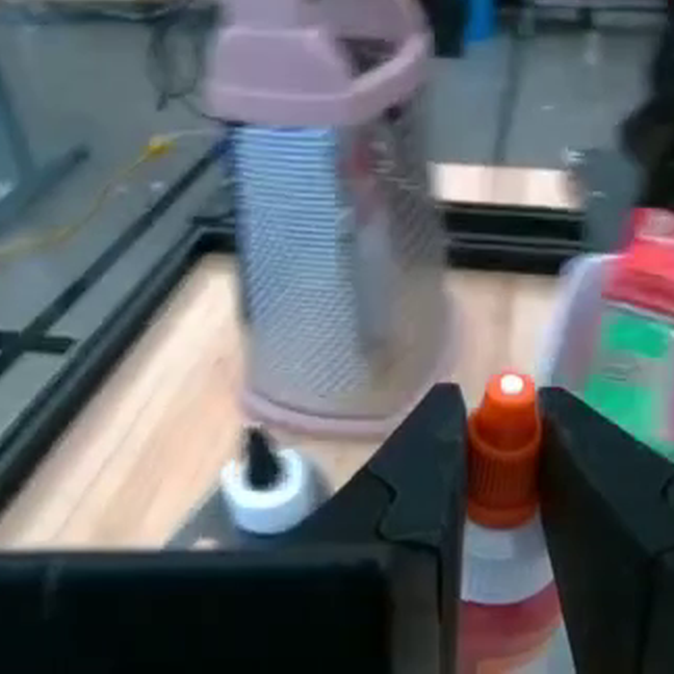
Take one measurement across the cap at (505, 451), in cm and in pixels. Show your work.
Physical size ≈ 2.3 cm
Opposite edges: (505, 373), (505, 527)
Apparent size = 527 - 373 = 154 px
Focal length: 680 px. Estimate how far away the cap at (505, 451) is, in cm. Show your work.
Distance from the camera = focal length · physical size / apparent size = 680 · 2.3 / 154 = 10.2 cm
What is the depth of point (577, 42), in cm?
424.8
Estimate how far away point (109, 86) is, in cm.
348.9
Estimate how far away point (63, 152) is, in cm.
276.4
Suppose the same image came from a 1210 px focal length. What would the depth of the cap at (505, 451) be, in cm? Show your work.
Distance from the camera = focal length · physical size / apparent size = 1210 · 2.3 / 154 = 18.1 cm
